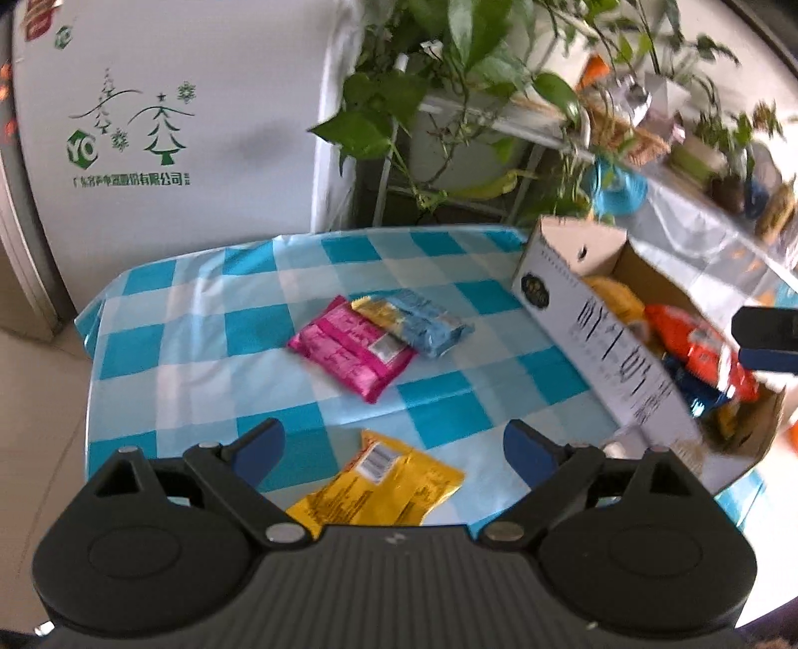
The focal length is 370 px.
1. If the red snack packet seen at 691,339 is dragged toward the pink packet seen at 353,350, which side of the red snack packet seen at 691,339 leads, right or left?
Left.
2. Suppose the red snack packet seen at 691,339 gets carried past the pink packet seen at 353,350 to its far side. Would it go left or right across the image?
Left.
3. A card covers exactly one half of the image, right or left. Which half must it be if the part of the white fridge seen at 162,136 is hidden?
Left.
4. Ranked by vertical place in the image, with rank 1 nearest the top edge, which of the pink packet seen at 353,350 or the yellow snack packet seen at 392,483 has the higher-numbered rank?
The yellow snack packet.
